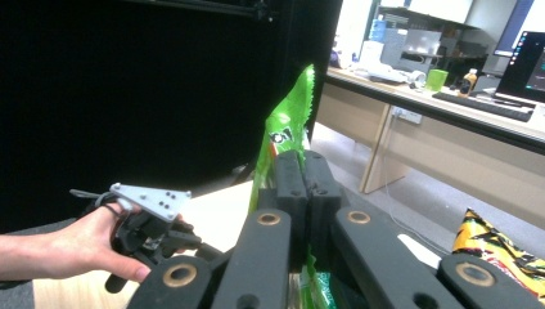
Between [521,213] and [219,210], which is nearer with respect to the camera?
[219,210]

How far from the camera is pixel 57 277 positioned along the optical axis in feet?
0.948

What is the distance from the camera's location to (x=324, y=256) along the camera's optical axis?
8.2 cm

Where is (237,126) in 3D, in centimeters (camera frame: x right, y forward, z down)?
(-20.3, 161.4, -16.3)

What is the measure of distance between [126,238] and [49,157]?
112.5 centimetres

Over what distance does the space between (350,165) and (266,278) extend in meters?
2.340

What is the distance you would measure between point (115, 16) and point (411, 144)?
160.0cm

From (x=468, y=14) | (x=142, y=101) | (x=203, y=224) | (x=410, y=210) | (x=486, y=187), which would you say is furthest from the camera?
(x=468, y=14)

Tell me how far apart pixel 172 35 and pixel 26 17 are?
493 mm

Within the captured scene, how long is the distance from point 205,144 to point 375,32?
184.08 inches

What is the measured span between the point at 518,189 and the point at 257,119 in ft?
4.422

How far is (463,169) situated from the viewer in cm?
144.7

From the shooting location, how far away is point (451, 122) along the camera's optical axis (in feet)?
3.347

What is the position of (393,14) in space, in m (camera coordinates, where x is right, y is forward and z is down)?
(2.233, 5.100, -2.575)

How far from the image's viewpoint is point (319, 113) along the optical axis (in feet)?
6.904

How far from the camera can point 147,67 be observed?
48.12 inches

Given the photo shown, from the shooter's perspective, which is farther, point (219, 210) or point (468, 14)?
point (468, 14)

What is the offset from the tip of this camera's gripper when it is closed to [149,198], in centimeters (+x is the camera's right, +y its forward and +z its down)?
(-14.5, 19.6, 4.2)

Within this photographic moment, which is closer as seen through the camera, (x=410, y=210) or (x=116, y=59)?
(x=116, y=59)

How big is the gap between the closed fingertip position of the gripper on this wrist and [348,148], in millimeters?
2574

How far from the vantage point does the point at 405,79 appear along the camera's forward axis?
69.08 inches

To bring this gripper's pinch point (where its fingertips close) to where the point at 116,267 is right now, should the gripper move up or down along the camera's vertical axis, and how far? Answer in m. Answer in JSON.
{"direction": "down", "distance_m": 0.111}

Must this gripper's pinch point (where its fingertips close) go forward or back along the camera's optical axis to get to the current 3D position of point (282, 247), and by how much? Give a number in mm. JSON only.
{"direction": "back", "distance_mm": 53}

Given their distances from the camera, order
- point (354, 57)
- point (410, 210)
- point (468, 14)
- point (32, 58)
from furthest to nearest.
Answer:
point (468, 14) → point (354, 57) → point (410, 210) → point (32, 58)

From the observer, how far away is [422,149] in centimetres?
158.4

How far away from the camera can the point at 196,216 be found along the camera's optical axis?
0.588m

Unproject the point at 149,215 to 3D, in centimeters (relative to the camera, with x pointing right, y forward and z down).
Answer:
(-13.5, 30.7, 6.7)
